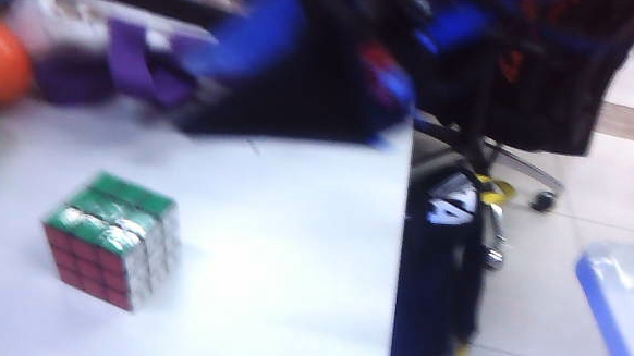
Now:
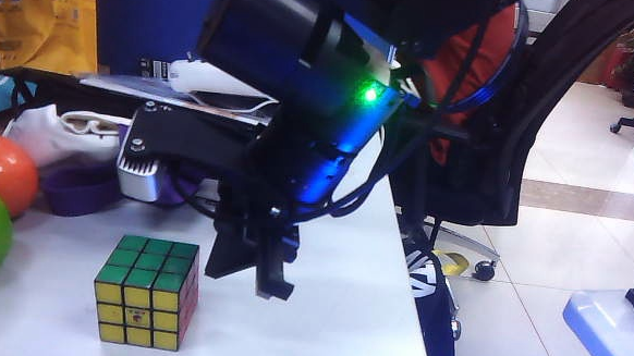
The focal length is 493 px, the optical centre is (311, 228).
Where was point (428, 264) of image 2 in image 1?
[470, 190]
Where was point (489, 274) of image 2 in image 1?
[550, 206]
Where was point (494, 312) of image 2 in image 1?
[546, 246]
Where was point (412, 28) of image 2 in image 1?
moved
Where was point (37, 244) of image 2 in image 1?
[25, 134]
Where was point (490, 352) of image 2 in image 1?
[532, 286]
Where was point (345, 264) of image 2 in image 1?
[340, 187]
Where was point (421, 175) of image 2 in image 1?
[483, 91]
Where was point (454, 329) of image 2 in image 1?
[497, 259]
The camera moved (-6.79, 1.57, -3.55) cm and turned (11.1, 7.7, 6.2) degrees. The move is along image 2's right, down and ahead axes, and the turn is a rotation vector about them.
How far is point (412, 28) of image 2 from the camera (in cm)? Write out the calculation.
In image 1: it moved, so can't triangulate
Depth by eye ≈ 24.6 cm
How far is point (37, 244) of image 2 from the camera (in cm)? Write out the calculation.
In image 1: (25, 134)
Lens distortion: small
With the camera's turn undone = (25, 134) rotated by (-11.1, -7.7, -6.2) degrees = (-71, 264)
Parallax in x = -71 - 37 = -108 px
Pixels from centre = -71 - 311 = -382 px
Depth = (focal length × move right - pixels from centre × move ahead) / parallax = (493 × (-6.79) - (-382) × (-3.55)) / (-108) = (-3347.47 - 1356.1) / (-108) = -4703.57 / (-108) = 43.6 cm
